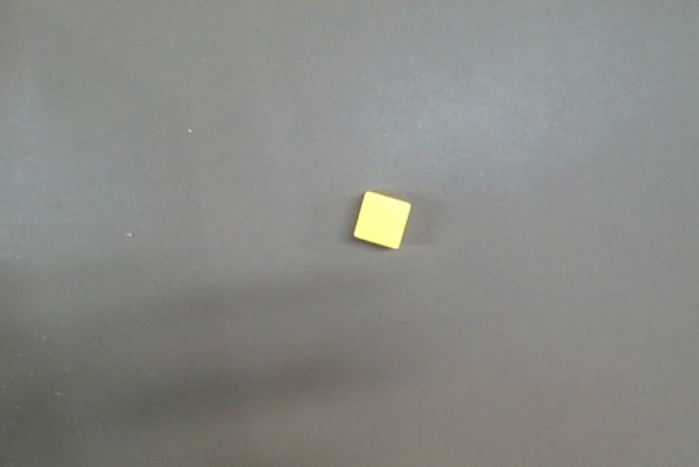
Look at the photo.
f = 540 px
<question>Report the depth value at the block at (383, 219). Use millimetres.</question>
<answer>589 millimetres or so.</answer>
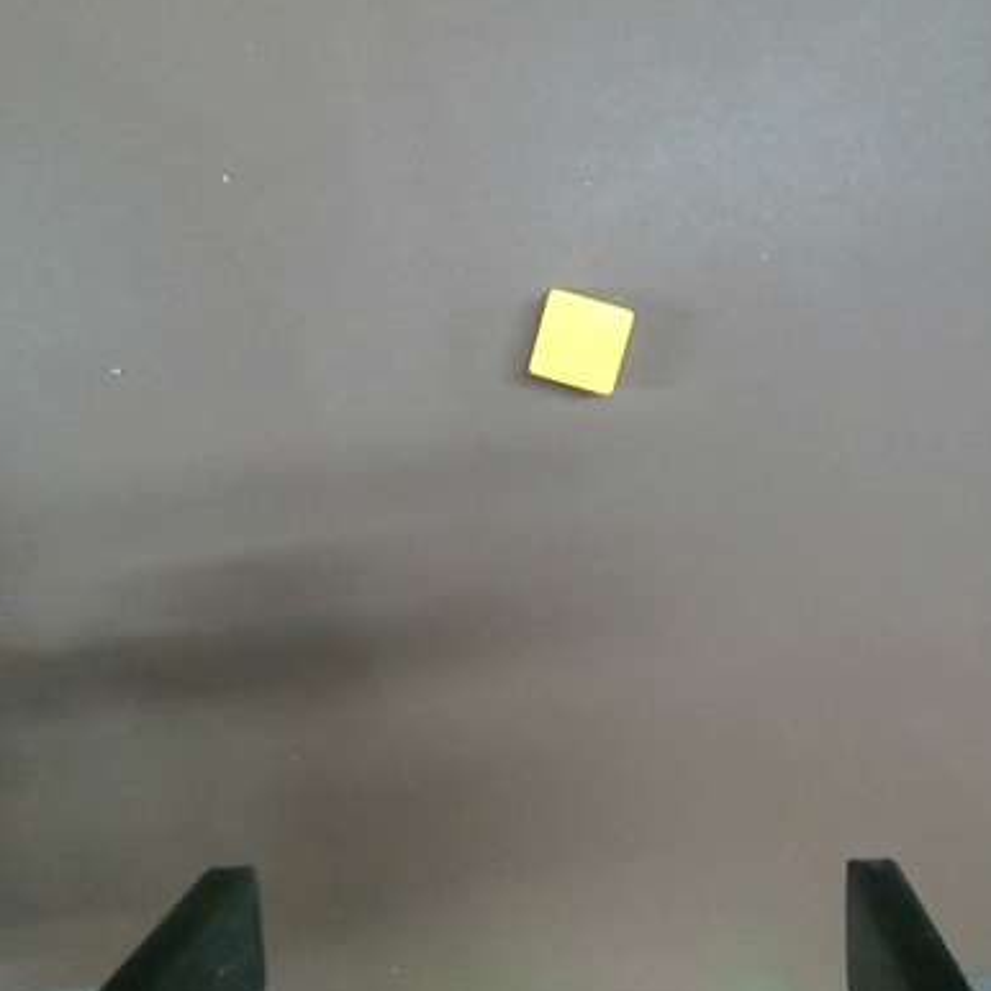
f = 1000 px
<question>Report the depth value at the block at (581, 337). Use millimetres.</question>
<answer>585 millimetres or so.</answer>
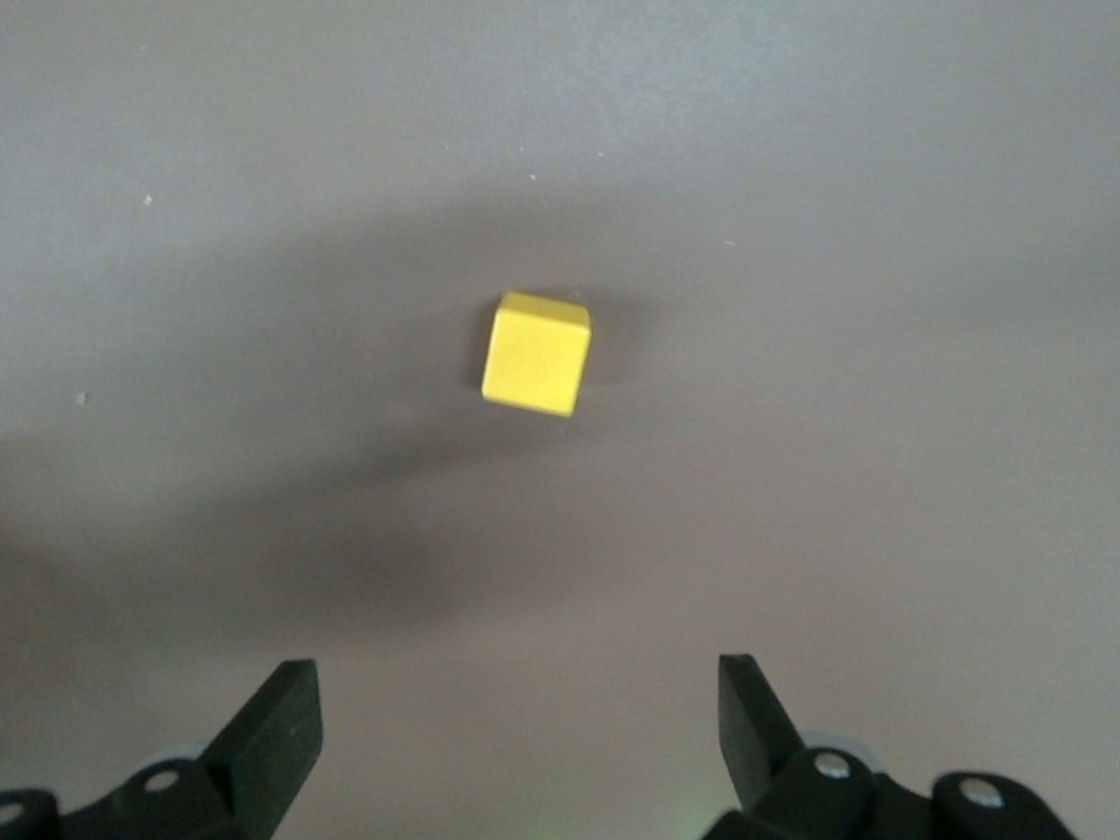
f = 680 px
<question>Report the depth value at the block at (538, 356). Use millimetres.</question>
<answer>368 millimetres or so.</answer>
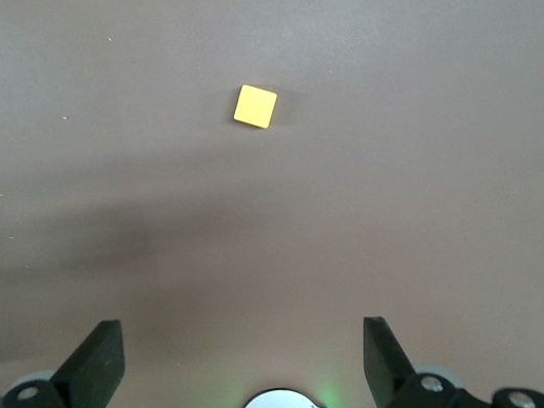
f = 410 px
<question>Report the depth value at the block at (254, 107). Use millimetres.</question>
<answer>588 millimetres or so.</answer>
